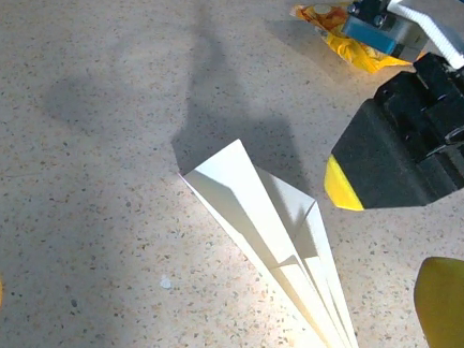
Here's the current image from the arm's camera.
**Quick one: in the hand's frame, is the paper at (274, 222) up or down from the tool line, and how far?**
down by 13.7 centimeters

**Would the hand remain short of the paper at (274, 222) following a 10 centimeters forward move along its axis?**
yes

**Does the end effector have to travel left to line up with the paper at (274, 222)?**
no

